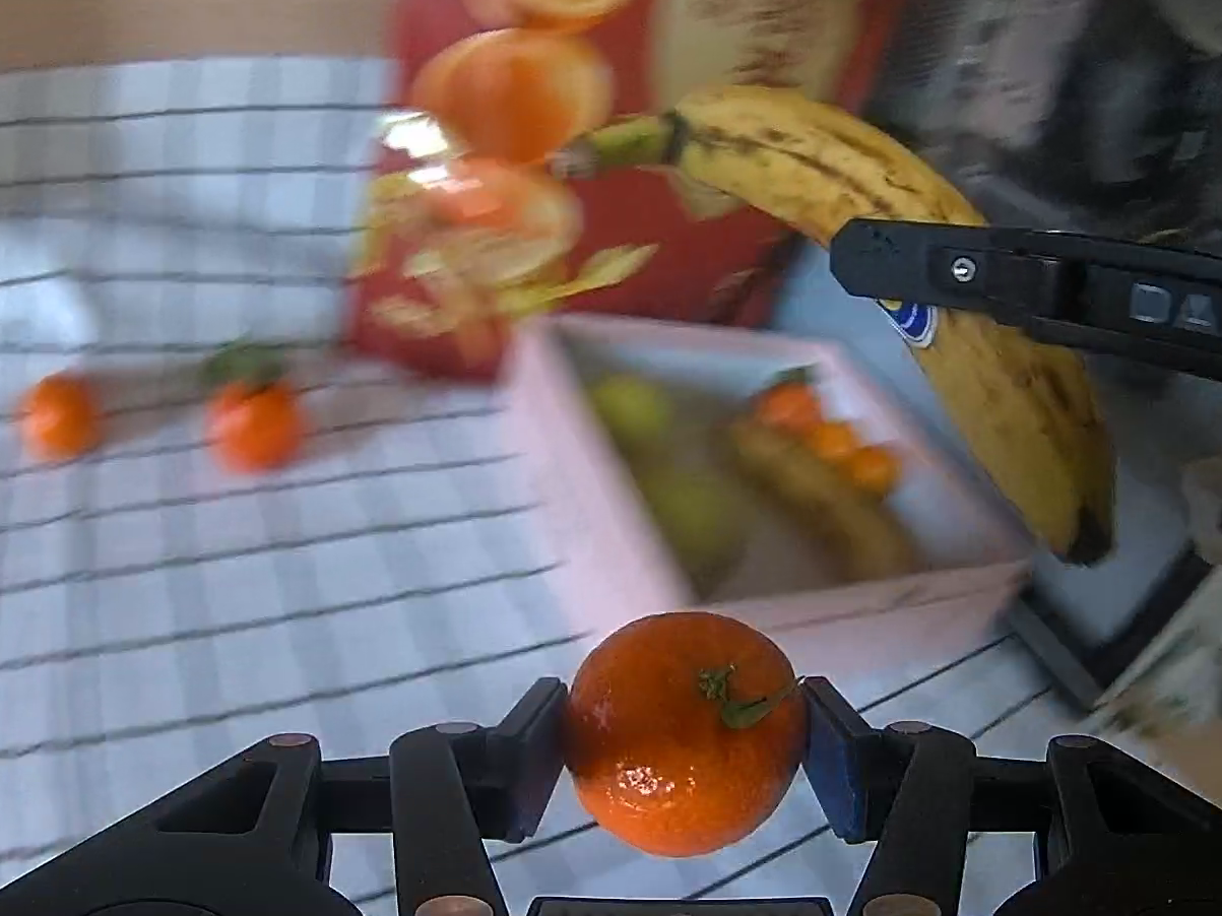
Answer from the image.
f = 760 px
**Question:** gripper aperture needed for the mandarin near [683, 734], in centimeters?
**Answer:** That'd be about 4.1 cm.

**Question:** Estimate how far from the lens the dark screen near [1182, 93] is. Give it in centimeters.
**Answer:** About 34.3 cm from the camera.

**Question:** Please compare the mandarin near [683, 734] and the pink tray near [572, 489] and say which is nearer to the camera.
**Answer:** It looks like the mandarin is nearer.

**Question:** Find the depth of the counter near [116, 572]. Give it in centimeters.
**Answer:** The camera is 24.8 cm from the counter near [116, 572].

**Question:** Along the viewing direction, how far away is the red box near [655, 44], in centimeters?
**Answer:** Depth: 32.3 cm.

